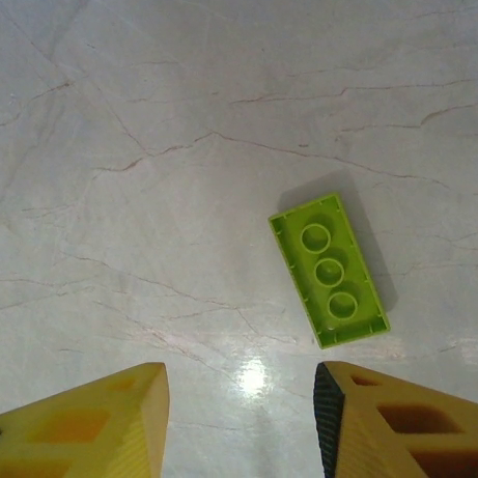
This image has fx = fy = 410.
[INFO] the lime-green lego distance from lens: 0.178 metres
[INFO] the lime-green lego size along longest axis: 0.063 metres
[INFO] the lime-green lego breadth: 0.031 metres
